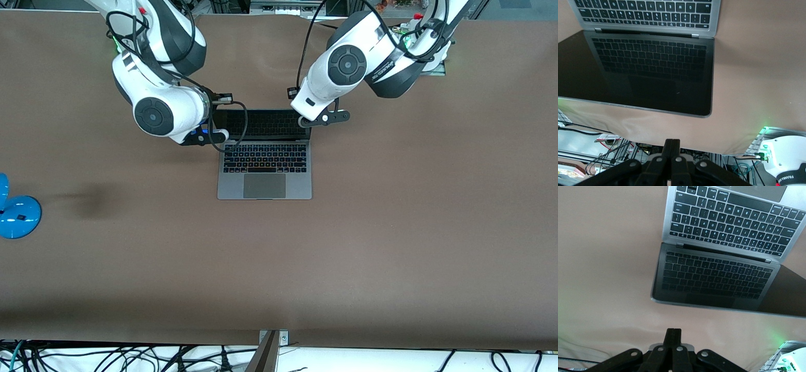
From where this photo was taken, how far away is the screen at (x=647, y=70)? [cm]

~22.5 cm

What's the distance to the spot at pixel (x=765, y=141) from the camera position? [cm]

~53.3 cm

As seen in the photo, which lies farther from the camera: the spot at pixel (x=578, y=162) or the spot at pixel (x=670, y=15)?

the spot at pixel (x=578, y=162)

